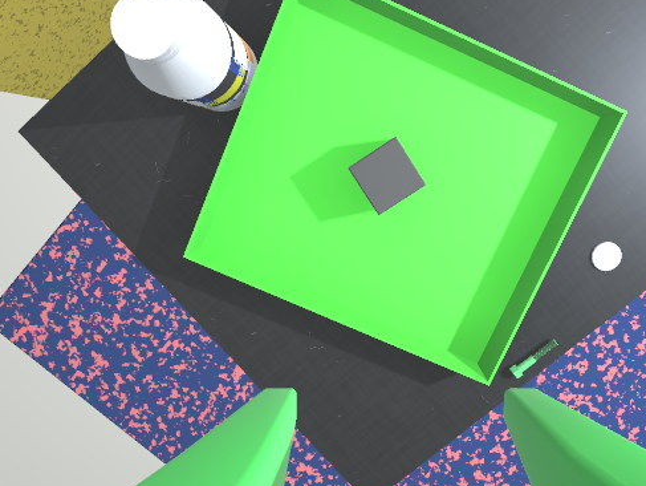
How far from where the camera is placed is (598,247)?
396 millimetres

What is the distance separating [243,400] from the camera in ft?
1.431

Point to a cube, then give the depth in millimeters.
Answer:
(386, 175), 360 millimeters

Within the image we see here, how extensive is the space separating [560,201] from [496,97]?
0.089 m

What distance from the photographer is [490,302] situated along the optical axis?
407 millimetres

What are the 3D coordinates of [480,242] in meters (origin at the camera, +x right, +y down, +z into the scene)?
(0.119, 0.000, 0.400)

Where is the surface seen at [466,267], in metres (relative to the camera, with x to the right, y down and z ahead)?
(0.109, 0.019, 0.404)

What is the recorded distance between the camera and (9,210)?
1357 mm

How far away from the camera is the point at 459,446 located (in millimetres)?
431

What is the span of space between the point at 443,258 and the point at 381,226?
0.053 m

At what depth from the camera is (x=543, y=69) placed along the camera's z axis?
14.98 inches

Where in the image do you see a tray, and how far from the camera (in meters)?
(463, 140), 0.389 meters

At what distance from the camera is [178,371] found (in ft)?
1.430

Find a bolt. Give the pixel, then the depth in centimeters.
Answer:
[531,360], 40.8 centimeters

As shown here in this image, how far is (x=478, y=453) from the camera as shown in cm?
43.1

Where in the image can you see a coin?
[606, 256]

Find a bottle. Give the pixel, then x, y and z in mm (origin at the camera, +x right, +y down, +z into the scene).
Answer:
(183, 49), at (-69, -96, 276)

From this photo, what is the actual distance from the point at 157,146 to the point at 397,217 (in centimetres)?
18.4
